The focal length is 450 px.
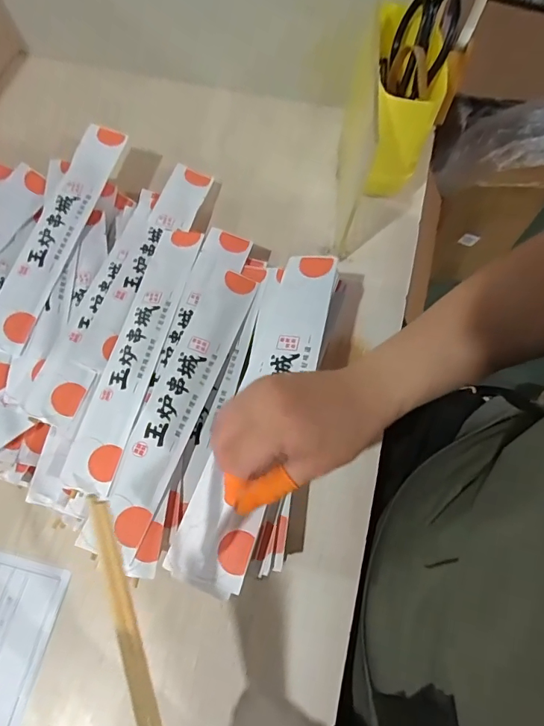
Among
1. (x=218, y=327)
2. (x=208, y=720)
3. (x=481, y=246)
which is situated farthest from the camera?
(x=481, y=246)

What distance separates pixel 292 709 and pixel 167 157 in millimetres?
607

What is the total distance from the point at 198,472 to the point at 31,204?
0.342m

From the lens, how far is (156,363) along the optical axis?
40.0 cm

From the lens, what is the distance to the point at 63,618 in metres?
0.350

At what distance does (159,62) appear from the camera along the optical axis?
2.171ft

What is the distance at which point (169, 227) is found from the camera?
1.599 feet

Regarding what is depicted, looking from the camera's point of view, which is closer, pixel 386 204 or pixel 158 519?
pixel 158 519

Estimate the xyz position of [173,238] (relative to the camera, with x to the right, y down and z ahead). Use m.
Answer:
(-0.104, -0.128, 0.478)

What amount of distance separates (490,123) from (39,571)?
953 millimetres

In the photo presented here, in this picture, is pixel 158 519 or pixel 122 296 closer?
pixel 158 519

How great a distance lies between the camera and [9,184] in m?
0.477

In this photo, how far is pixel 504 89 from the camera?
5.650 ft

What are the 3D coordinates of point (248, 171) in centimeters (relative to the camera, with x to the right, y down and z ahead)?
(-3.1, -23.1, 57.3)

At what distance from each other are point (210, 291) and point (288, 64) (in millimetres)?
355

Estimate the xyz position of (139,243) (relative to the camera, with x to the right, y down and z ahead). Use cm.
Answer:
(-14.0, -12.4, 47.8)

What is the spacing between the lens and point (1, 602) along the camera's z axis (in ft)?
1.174

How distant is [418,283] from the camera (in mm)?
1115

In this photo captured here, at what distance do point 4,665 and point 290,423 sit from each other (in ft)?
1.045

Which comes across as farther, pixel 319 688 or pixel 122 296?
pixel 122 296

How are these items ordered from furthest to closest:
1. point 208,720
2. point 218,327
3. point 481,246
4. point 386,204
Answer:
point 481,246
point 386,204
point 218,327
point 208,720

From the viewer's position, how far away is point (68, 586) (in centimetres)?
36.1

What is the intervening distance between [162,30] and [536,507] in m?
0.691
